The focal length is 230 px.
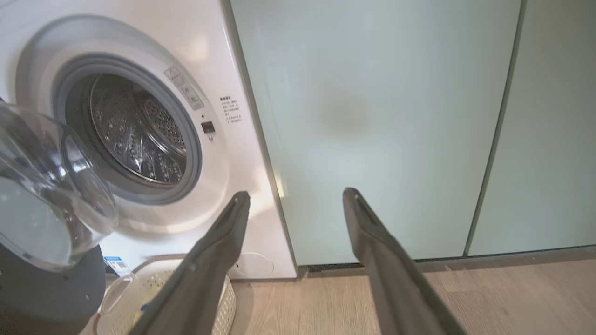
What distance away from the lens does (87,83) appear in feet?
1.52

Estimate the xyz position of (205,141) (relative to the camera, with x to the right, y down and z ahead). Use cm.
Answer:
(-18.7, -5.1, 46.3)

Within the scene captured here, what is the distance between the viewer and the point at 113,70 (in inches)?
15.93

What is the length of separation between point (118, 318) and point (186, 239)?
0.778 ft

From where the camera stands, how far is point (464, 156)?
42.5 centimetres

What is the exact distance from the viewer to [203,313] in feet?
0.20

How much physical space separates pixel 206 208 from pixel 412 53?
527mm

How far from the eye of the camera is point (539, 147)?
1.333ft

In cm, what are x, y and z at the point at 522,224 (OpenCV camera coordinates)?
(51.1, 13.3, 49.3)

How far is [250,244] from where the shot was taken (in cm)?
57.7

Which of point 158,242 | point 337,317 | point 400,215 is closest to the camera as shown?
point 400,215

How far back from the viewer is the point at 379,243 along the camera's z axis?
73 millimetres

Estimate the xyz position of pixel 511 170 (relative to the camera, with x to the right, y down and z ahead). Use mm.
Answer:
(420, 7, 432)

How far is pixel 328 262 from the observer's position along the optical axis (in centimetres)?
59.1

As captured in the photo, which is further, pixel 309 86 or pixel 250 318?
pixel 250 318

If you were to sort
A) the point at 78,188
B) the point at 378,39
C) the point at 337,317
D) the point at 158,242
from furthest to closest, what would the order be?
the point at 158,242, the point at 337,317, the point at 78,188, the point at 378,39

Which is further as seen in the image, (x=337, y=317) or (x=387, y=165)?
(x=337, y=317)

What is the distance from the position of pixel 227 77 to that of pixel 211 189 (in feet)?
0.85

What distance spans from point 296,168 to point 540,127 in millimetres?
452

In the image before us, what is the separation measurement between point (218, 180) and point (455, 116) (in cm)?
48.0

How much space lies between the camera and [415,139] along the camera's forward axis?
1.357ft

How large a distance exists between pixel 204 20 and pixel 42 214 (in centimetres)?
37.9

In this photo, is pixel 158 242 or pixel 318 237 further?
pixel 158 242
